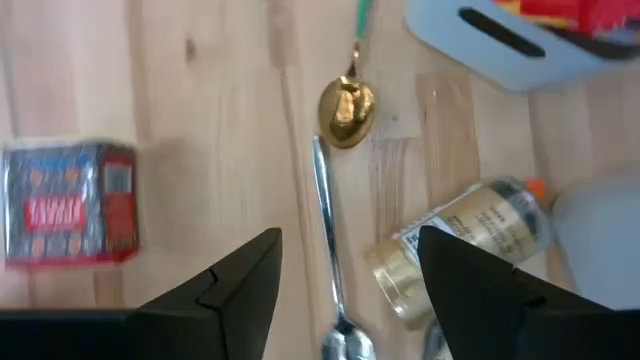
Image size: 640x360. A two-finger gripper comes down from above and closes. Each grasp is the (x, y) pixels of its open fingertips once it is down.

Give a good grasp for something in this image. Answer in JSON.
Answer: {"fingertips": [[303, 112], [385, 115]]}

